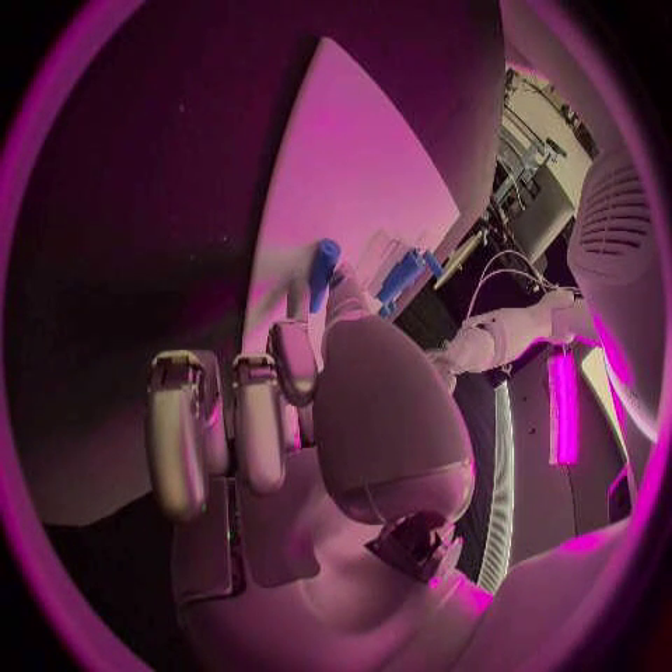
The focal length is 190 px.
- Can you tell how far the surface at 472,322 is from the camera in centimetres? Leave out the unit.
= 38.4
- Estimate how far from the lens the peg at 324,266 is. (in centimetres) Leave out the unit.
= 12.2
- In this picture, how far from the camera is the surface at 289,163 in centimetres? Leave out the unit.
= 6.8
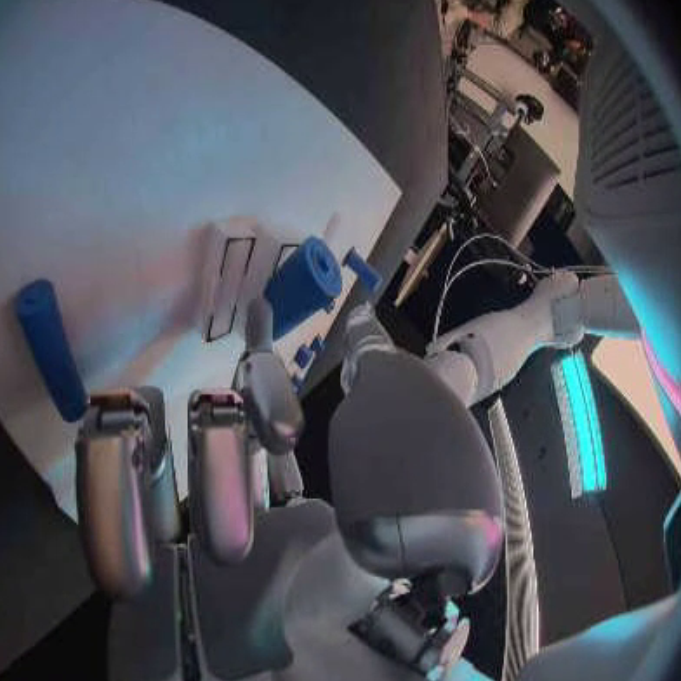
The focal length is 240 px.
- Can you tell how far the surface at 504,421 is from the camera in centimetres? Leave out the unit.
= 250.2
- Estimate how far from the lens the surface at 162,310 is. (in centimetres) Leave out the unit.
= 9.4
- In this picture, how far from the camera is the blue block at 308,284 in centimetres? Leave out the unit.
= 12.2
